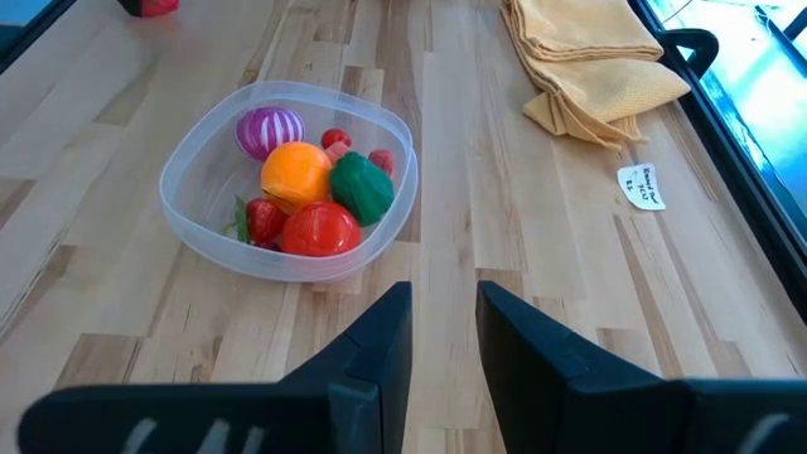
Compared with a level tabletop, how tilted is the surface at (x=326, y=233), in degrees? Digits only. 19
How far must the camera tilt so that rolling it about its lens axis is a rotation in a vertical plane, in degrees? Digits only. 54
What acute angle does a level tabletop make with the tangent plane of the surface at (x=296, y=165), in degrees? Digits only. 9
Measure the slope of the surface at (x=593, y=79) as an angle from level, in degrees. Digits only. 12
